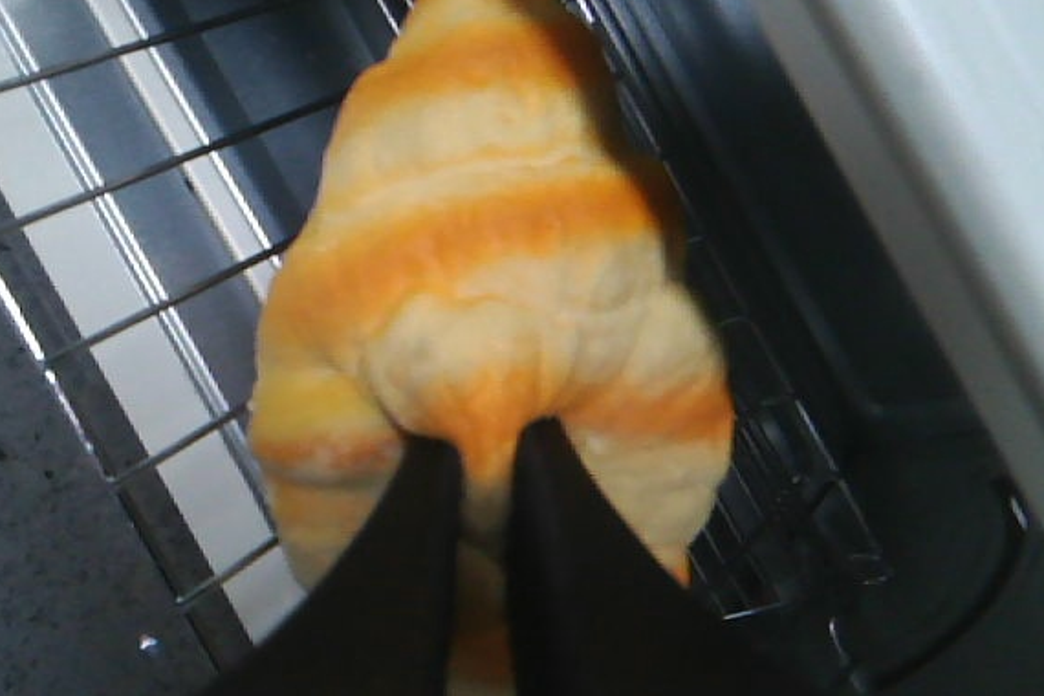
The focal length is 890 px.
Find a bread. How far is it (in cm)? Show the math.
Pixel: (477, 282)
Endpoints: (250, 444), (680, 221)
Apparent size = √((680 − 250)² + (444 − 221)²) = 484 px
Physical size ≈ 6.7 cm
Depth = focal length × physical size / apparent size = 890 × 6.7 / 484 = 12.3 cm
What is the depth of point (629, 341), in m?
0.118
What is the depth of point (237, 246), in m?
0.212
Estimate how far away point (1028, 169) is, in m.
0.089
